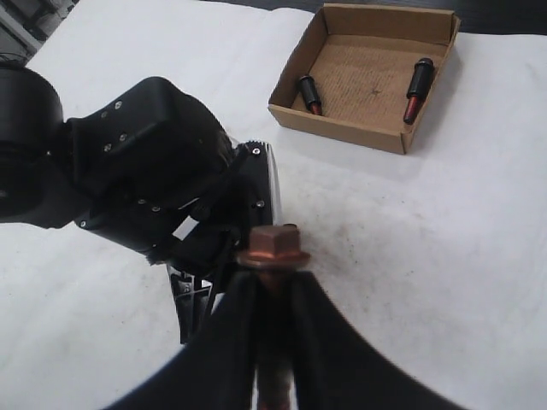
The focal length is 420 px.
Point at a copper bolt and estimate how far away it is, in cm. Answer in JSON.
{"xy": [271, 248], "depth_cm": 10.9}
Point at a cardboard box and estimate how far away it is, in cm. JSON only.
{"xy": [342, 128], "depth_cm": 42.4}
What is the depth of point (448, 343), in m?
0.336
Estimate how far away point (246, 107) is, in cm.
52.3
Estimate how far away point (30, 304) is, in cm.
50.1
